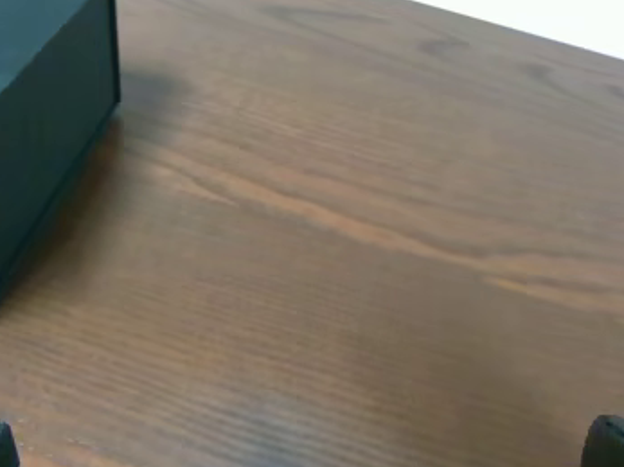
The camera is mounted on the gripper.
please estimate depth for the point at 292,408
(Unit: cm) The camera is 24.5 centimetres from the point at 292,408.
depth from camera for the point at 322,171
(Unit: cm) Around 36.1 centimetres.
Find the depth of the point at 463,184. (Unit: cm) The camera is 38.0 centimetres from the point at 463,184.
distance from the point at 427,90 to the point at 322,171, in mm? approx 145 millimetres
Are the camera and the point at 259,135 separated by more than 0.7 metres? no
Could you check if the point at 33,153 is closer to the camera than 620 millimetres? yes
